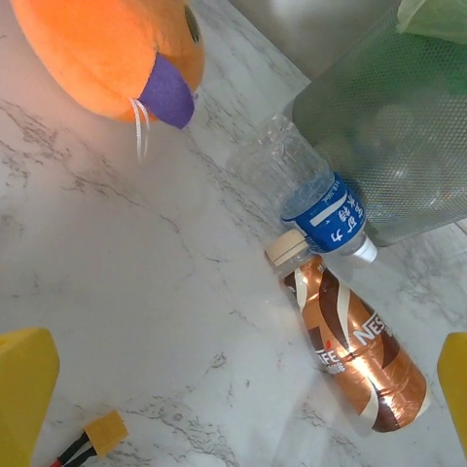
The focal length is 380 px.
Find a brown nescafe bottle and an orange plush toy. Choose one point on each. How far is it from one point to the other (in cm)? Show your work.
Brown nescafe bottle: pixel (377, 377), depth ≈ 27.1 cm
Orange plush toy: pixel (112, 53), depth ≈ 19.0 cm
Gap in the image plane ≈ 25.2 cm
Depth gap = 27.1 - 19.0 = 8.1 cm
Straight-line distance = √(gap in the image plane² + depth gap²) = √(25.2² + 8.1²) = 26.5 cm
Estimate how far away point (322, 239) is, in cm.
32.7
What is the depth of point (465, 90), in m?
0.285
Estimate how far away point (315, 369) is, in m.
0.304
